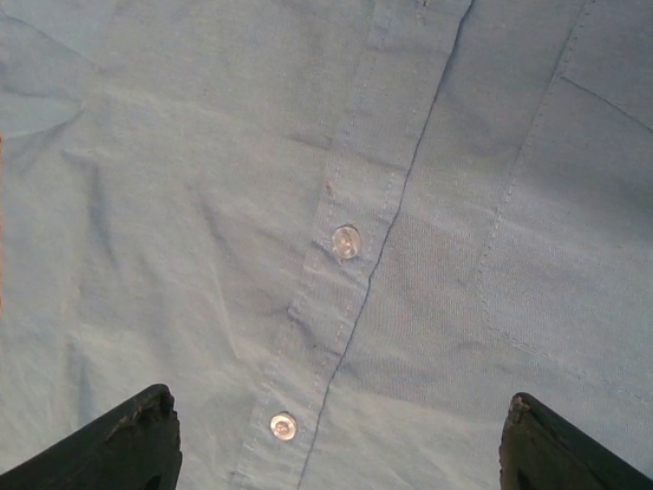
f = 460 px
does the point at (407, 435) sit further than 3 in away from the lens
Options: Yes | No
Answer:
Yes
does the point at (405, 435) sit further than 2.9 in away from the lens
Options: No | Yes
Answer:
Yes
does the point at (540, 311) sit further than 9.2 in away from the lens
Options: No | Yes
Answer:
No
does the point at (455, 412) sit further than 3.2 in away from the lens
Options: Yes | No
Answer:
Yes
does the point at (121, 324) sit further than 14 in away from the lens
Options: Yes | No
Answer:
No
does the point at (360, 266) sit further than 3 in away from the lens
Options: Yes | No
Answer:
Yes
